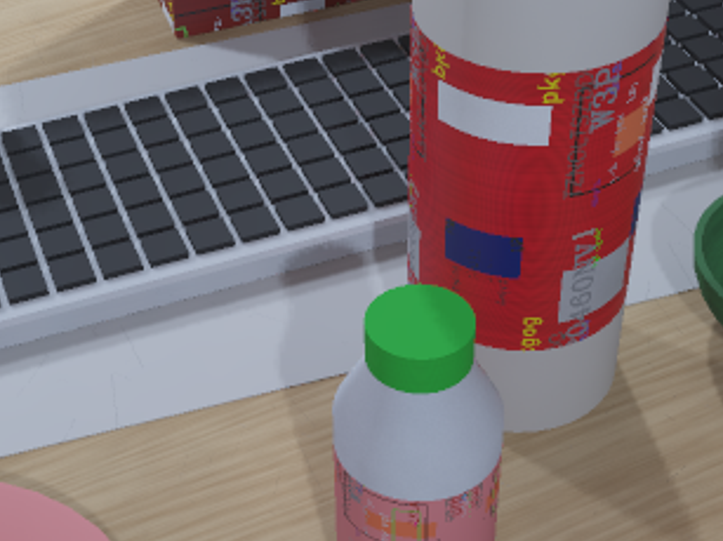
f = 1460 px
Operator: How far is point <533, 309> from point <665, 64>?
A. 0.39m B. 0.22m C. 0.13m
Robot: B
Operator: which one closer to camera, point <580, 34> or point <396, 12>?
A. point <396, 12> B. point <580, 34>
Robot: B
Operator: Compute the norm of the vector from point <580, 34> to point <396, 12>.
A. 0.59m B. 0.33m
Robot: B
